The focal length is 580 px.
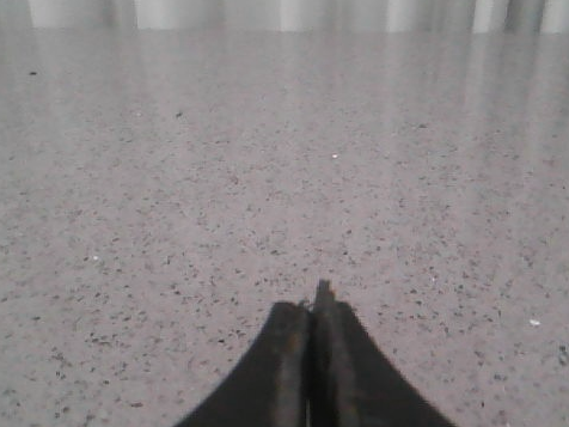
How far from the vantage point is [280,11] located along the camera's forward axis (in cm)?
71.6

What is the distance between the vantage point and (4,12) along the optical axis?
0.75 metres

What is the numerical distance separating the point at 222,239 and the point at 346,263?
6.2cm

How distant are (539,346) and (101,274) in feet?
0.60

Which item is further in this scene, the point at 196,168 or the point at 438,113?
the point at 438,113

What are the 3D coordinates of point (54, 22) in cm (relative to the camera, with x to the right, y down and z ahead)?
(-27.9, -23.3, 73.2)

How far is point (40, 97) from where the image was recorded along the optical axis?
0.48m

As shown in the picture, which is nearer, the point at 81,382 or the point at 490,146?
the point at 81,382

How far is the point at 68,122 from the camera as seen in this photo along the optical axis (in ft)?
1.42

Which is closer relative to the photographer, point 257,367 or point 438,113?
point 257,367

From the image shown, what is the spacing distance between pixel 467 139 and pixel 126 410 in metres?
0.29

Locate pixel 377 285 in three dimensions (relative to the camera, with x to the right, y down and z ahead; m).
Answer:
(0.040, 0.031, 0.250)

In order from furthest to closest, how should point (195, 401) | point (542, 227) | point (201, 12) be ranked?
point (201, 12) → point (542, 227) → point (195, 401)

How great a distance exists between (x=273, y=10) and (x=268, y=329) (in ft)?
2.20

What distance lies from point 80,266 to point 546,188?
0.25 metres

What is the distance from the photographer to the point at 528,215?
30.0cm

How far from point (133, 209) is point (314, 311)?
0.690ft

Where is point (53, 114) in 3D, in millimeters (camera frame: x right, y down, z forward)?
(-172, -74, 448)

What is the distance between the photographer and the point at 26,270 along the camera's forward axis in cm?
26.5

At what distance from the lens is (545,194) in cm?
32.1

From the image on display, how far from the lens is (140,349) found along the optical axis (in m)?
0.22

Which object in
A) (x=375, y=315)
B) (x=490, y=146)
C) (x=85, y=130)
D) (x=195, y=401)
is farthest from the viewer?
(x=85, y=130)

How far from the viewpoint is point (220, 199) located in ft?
1.06
